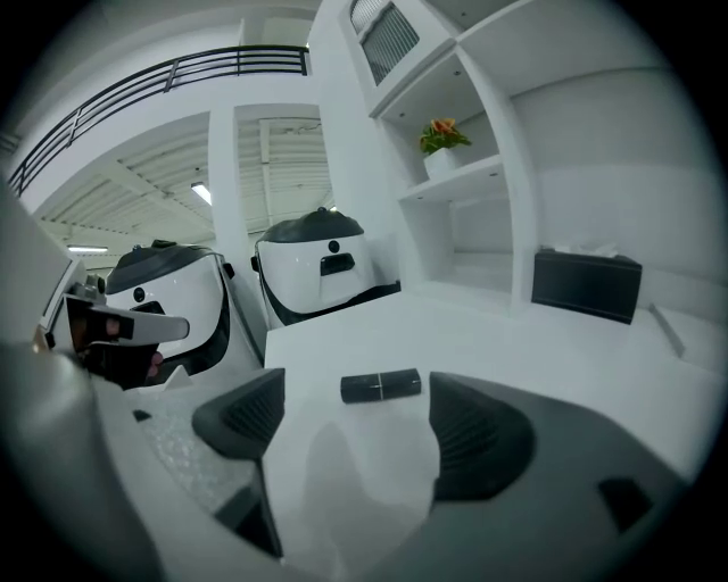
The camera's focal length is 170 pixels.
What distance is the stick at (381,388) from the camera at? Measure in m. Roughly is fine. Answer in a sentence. The estimated depth of the stick at (381,388) from the camera is 0.14 meters.
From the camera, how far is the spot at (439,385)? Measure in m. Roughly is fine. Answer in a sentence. From where the picture was taken, the spot at (439,385) is about 0.07 meters away.
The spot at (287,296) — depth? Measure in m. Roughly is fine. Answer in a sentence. In this image, the depth of the spot at (287,296) is roughly 0.66 meters.
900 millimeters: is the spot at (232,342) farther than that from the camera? Nope
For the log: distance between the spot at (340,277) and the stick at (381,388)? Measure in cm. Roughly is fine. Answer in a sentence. The distance of the spot at (340,277) from the stick at (381,388) is about 62 centimeters.
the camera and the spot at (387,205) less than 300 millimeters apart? Nope
